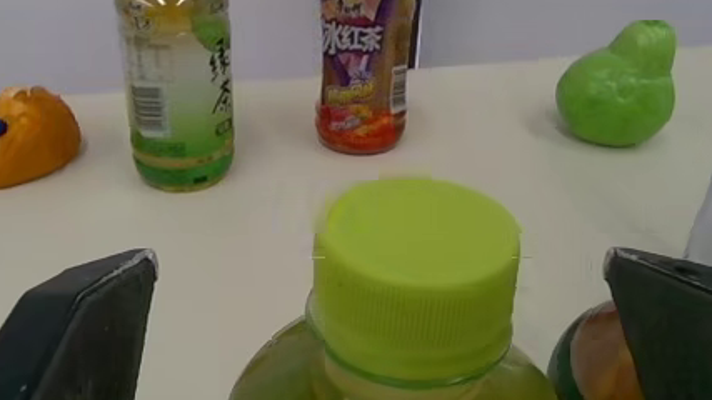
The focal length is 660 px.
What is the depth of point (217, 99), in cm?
37.7
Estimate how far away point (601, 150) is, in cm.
45.1
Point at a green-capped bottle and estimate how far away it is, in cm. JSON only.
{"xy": [170, 2], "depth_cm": 34.2}
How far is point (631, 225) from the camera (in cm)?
37.4
